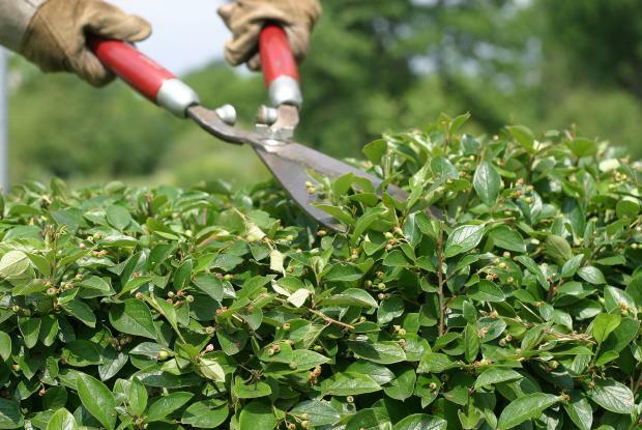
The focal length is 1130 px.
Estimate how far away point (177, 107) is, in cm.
130.3
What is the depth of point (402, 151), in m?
1.22
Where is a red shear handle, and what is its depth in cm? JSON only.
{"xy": [145, 75], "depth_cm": 132.7}
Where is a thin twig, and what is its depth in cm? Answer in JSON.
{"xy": [440, 279], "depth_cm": 102.5}
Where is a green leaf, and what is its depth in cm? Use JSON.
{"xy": [349, 384], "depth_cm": 98.5}
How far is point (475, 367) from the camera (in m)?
0.99
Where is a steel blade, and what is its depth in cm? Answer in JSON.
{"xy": [322, 164], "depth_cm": 120.5}
